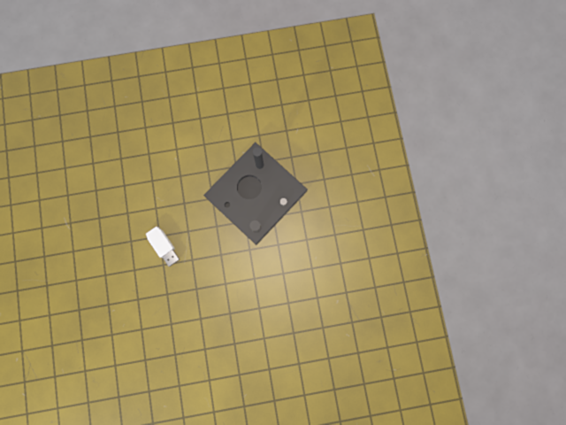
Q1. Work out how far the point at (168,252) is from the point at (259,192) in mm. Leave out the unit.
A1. 108

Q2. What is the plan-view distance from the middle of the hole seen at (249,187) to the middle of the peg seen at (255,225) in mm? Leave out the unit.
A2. 42

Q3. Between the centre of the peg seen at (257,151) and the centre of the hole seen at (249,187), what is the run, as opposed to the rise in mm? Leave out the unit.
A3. 25

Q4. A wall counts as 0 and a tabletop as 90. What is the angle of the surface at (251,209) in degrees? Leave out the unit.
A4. 90

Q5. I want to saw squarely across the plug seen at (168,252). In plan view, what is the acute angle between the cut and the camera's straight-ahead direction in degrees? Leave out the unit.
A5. 54

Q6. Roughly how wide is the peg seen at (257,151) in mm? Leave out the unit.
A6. 8

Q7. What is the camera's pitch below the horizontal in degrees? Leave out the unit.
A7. 81

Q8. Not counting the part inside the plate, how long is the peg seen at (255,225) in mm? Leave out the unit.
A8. 19

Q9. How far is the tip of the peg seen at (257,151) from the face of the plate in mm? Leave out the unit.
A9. 45

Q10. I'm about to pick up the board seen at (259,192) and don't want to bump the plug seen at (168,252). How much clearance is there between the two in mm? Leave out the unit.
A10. 54

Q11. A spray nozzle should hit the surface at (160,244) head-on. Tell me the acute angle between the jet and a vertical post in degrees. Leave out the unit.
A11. 0

